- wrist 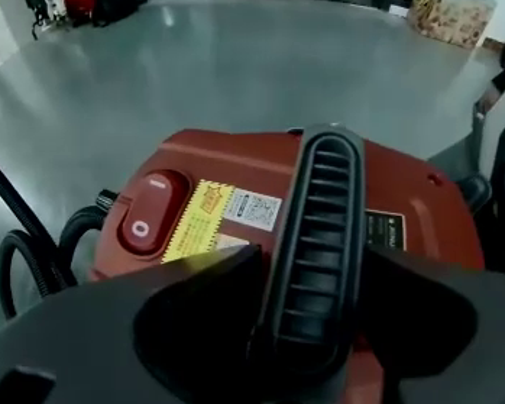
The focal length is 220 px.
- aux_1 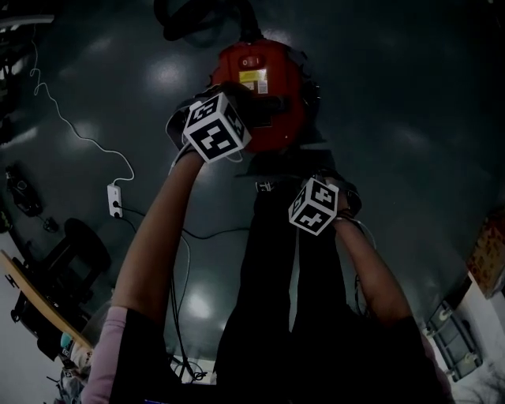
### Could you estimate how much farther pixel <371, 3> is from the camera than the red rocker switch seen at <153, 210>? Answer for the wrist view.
106.8cm

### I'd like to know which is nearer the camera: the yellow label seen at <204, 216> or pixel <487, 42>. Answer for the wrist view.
The yellow label seen at <204, 216>

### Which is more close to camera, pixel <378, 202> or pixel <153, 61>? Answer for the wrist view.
Pixel <378, 202>

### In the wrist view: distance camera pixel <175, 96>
85.1cm

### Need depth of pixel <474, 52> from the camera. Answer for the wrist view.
87.8cm

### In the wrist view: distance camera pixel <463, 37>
80.5cm

